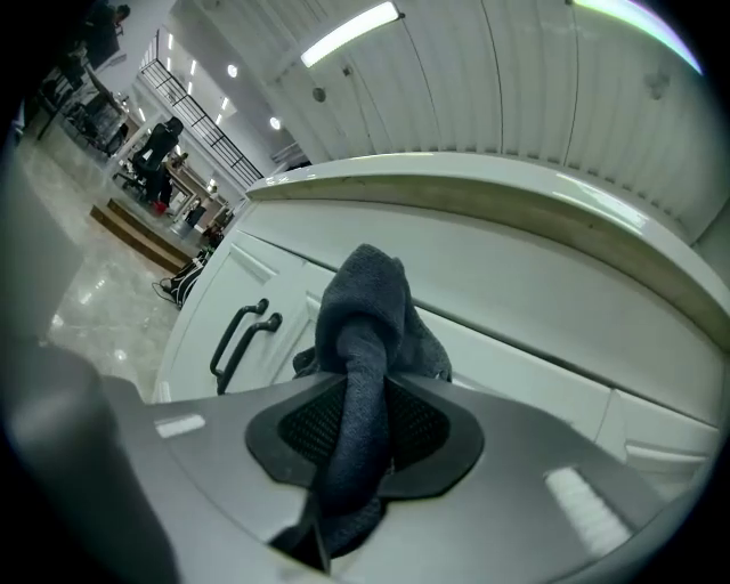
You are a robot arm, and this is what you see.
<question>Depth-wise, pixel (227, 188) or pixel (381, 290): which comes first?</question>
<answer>pixel (381, 290)</answer>
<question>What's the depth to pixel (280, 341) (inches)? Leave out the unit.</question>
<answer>5.6</answer>
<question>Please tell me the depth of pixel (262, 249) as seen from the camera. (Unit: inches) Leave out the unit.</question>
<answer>8.9</answer>
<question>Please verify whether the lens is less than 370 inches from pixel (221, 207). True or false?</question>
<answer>true</answer>
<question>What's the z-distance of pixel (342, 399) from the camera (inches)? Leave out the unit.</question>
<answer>3.5</answer>
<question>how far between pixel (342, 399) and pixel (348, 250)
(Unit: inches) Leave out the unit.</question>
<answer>4.9</answer>
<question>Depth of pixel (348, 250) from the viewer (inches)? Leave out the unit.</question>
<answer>6.3</answer>
